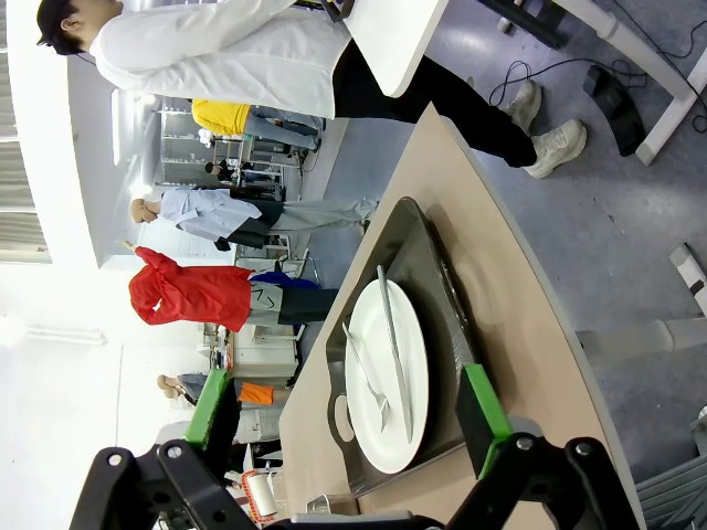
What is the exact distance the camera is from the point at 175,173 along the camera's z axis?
19.341 feet

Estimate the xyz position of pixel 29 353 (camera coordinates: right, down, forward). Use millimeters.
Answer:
(-4589, 1156, 4214)

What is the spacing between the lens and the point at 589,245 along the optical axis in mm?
1122

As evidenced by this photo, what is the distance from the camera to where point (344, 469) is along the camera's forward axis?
2.250ft

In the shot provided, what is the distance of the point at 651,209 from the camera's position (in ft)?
2.972

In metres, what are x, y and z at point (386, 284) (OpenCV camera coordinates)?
(0.040, 0.016, 0.511)

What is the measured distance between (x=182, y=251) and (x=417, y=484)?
4865 millimetres

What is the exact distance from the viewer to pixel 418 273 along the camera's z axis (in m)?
0.476

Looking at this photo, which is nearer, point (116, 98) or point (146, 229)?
point (116, 98)

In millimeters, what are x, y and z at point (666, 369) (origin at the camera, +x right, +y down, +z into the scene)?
(852, 266, 831)

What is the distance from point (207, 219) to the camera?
2.529 meters

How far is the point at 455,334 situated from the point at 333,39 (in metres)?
0.809

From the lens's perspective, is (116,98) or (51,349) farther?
(51,349)

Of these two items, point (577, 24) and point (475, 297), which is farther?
point (577, 24)

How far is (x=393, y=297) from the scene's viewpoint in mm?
505

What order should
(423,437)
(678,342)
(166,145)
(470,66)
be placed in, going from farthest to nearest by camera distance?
1. (166,145)
2. (470,66)
3. (678,342)
4. (423,437)

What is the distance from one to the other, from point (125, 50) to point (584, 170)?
136.1 cm

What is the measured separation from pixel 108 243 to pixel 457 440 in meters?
5.295

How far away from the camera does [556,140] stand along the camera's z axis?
3.792ft

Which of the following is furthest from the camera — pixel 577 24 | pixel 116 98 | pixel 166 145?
pixel 166 145

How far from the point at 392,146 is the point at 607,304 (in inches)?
70.95

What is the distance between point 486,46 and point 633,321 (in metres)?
1.390

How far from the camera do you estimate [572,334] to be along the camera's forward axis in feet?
0.898
